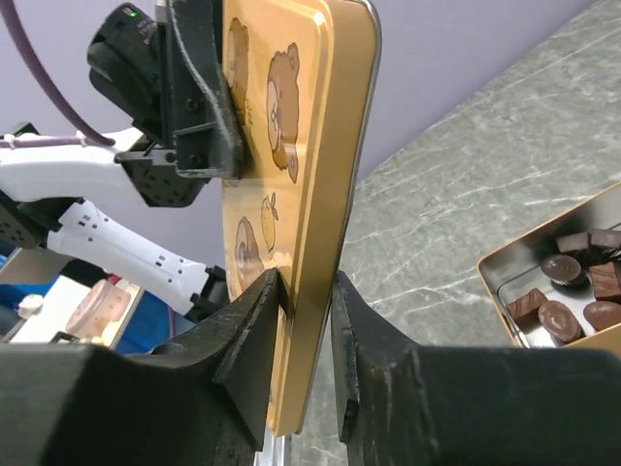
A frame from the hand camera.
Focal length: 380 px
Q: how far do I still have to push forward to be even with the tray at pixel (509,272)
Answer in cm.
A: 13.0 cm
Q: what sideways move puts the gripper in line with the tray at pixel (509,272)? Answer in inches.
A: Right: 7.7 in
